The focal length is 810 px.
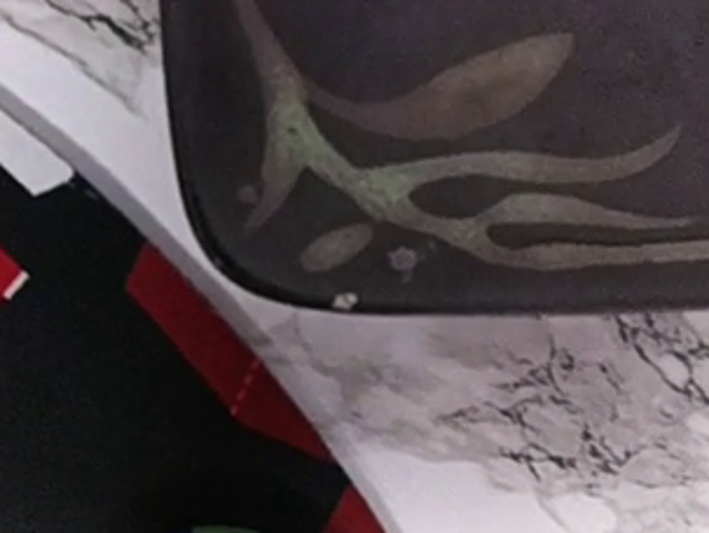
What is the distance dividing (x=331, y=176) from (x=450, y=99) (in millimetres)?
22

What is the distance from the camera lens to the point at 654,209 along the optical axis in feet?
0.357

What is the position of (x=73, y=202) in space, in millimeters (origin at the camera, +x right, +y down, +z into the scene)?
(-40, -9, 110)

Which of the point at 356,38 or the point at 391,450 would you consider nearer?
the point at 356,38

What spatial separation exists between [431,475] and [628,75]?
69 millimetres

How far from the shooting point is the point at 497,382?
127mm

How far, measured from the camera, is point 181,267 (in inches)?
4.59

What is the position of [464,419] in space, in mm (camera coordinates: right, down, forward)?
(18, 24, 126)

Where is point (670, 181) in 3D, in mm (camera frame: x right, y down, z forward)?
(46, -12, 111)

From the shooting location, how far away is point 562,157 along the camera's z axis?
109mm

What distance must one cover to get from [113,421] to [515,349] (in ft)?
0.207

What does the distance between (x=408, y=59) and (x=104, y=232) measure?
0.049m

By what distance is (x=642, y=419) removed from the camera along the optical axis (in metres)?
0.132

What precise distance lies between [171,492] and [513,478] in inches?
2.16

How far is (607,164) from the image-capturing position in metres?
0.110

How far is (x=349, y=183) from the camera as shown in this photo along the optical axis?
0.322 feet

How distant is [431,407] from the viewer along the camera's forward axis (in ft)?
0.410

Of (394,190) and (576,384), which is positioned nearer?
(394,190)

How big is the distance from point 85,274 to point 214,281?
0.75 inches

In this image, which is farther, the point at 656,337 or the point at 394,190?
the point at 656,337

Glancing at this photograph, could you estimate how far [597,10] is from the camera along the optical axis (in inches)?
4.47
